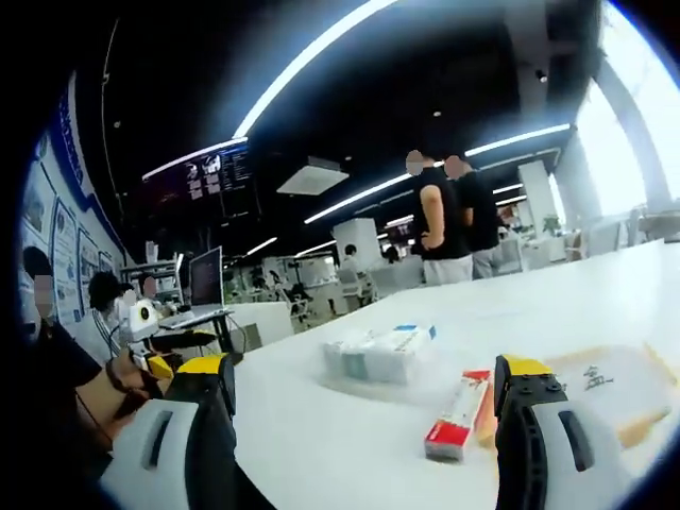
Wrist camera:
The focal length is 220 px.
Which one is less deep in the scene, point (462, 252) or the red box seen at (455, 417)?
The red box seen at (455, 417)
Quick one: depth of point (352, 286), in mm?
Around 3715 millimeters
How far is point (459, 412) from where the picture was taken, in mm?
Around 188 millimeters
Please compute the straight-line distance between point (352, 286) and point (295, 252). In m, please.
Around 2.214 meters
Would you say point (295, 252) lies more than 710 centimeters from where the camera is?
No
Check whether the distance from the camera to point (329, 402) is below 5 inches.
No
